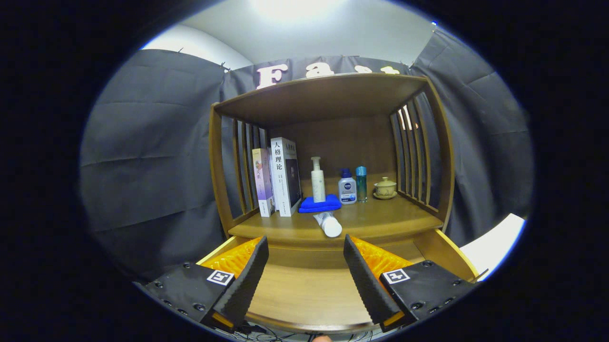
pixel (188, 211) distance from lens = 0.644 m.
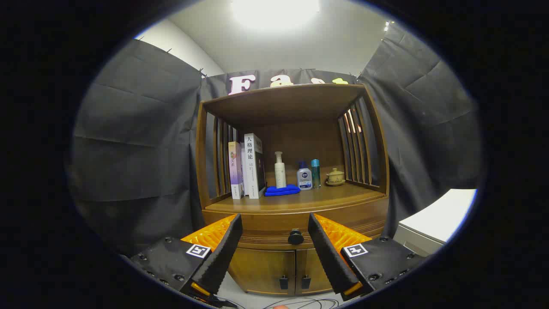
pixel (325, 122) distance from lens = 0.690 m.
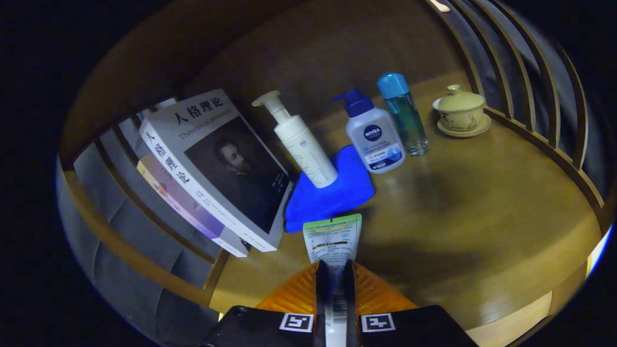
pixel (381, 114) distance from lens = 0.210 m.
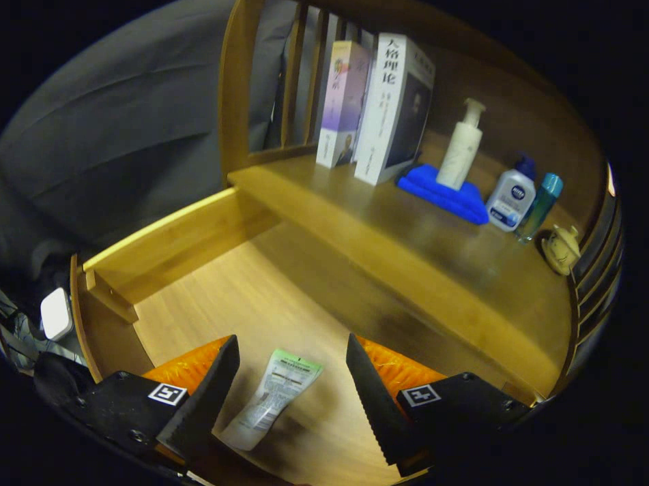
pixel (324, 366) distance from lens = 0.195 m.
